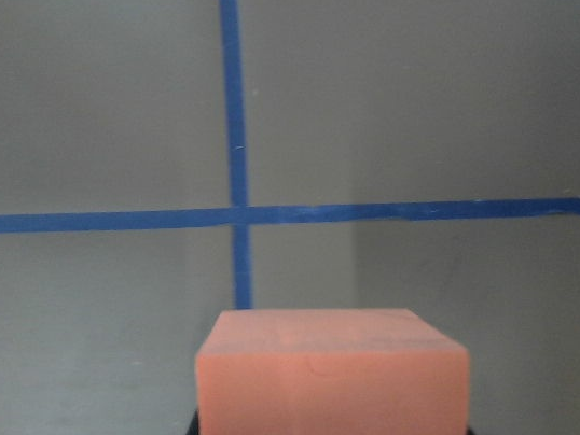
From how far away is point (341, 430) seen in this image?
0.119 m

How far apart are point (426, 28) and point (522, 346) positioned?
7.05 inches

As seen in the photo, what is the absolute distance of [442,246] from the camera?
271mm

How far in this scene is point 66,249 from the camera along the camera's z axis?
0.272 meters

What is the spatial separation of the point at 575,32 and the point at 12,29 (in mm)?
307

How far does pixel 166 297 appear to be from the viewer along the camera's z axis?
27.1cm

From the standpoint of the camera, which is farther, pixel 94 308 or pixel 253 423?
pixel 94 308

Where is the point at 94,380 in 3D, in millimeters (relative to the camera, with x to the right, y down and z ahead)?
(-107, 89, 270)

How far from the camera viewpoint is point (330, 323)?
158 mm

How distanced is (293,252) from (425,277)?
0.072m

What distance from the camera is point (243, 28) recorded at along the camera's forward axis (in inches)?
10.81

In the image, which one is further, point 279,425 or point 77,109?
point 77,109

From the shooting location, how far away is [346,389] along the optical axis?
0.119 m

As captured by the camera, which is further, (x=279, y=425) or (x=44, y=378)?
(x=44, y=378)

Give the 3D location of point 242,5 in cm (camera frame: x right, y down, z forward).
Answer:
(-2.6, -11.5, 27.5)

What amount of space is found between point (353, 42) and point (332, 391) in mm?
208

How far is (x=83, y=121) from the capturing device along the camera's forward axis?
0.274 metres

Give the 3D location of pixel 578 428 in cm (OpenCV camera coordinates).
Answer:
(15.6, 11.4, 26.8)

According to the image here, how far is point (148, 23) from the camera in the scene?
27.5cm

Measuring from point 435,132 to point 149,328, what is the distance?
7.40 inches
